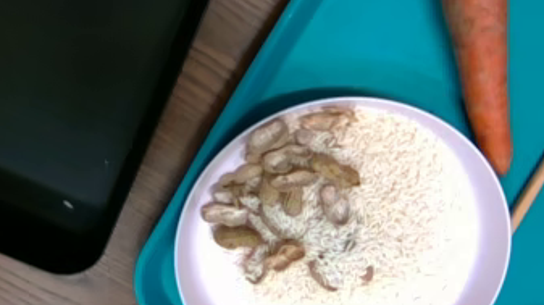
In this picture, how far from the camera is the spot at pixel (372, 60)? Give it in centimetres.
29.4 cm.

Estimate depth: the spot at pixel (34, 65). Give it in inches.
10.7 in.

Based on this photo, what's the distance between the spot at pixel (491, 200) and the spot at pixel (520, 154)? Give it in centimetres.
3.5 cm.

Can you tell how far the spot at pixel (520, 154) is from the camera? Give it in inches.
12.5 in.

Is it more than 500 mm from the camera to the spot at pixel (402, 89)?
No.

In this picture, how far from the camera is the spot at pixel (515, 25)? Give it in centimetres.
29.7 cm.

